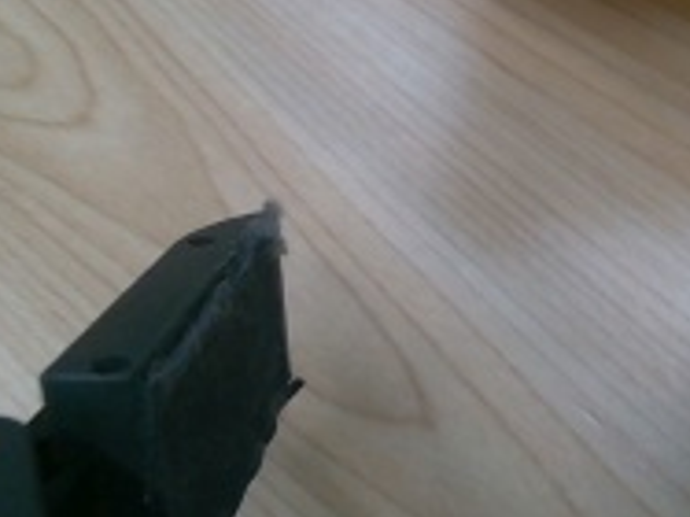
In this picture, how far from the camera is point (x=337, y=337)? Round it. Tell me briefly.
Roughly 13 centimetres.
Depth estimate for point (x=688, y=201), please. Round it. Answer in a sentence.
I'd estimate 13 centimetres.
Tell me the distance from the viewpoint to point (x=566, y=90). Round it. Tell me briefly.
Somewhere near 14 centimetres.
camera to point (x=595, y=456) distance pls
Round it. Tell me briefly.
11 centimetres.
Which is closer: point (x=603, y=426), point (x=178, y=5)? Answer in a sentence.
Point (x=603, y=426) is in front.
